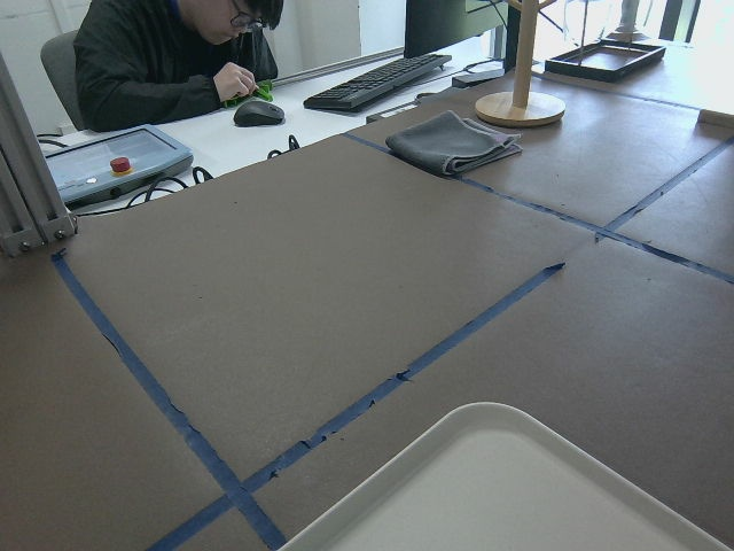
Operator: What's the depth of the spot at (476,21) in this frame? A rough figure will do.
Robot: I'd say 1.06 meters.
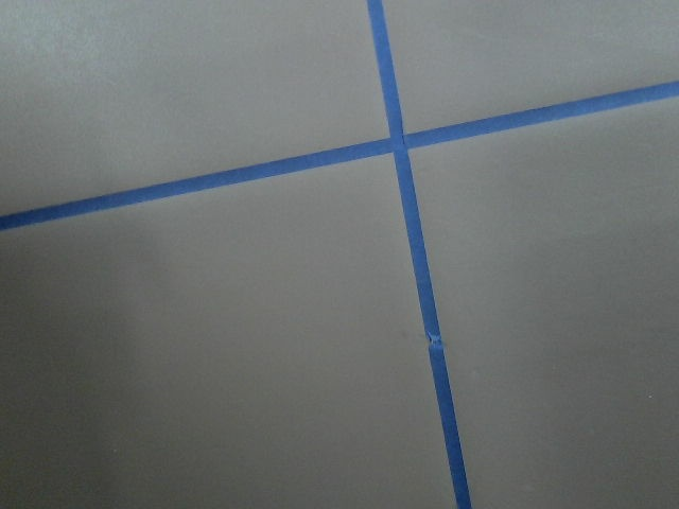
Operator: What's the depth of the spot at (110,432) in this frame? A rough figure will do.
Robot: I'd say 0.36 meters.
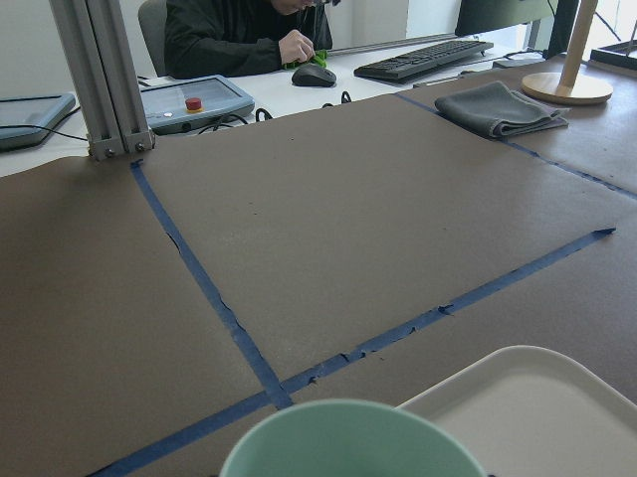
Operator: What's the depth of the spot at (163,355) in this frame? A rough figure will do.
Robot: I'd say 0.29 meters.
